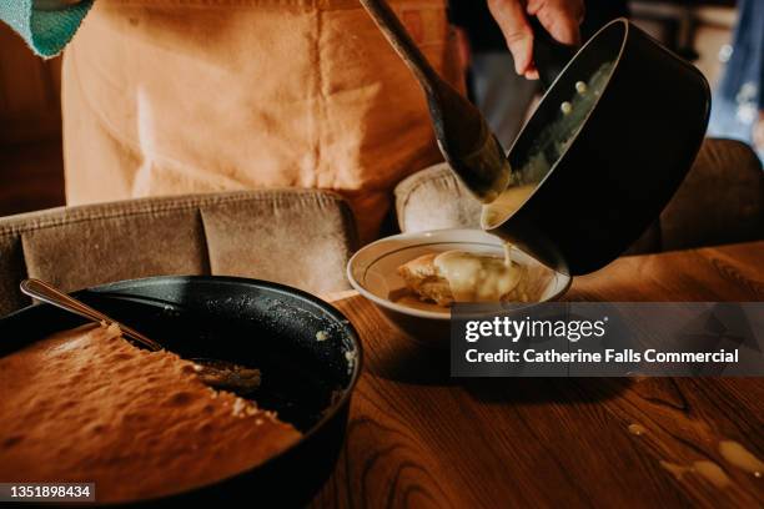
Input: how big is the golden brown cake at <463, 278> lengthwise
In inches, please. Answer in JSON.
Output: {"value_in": 4}
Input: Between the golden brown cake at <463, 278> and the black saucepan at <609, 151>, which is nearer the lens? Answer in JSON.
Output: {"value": "black saucepan"}
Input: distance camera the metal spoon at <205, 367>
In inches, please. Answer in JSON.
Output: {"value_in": 29}
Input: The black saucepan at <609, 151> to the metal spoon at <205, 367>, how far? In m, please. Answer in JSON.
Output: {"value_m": 0.31}
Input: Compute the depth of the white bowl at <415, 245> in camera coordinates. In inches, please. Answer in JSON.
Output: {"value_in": 35}
